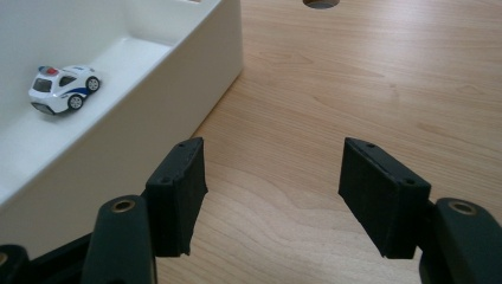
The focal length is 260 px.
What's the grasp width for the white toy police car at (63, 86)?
0.041 m.
